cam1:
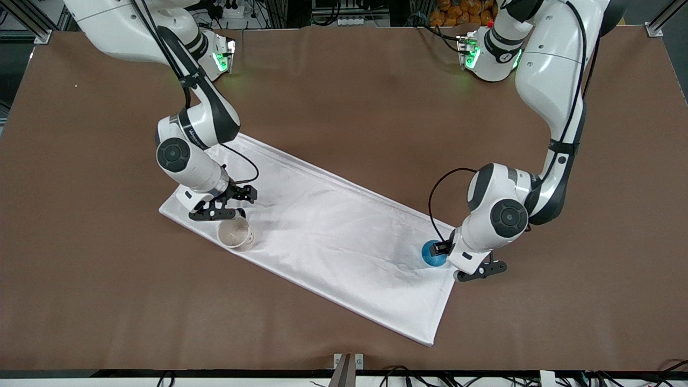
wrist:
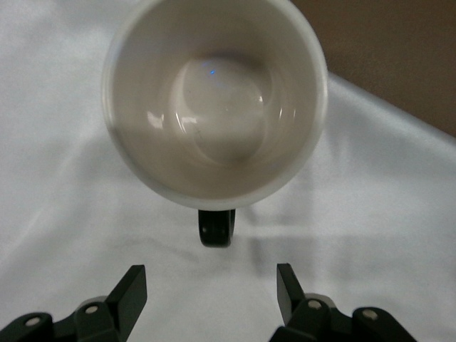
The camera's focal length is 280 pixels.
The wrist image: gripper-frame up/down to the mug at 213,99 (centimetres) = 10.7 up
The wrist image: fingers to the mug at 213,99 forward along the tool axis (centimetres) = 4.2
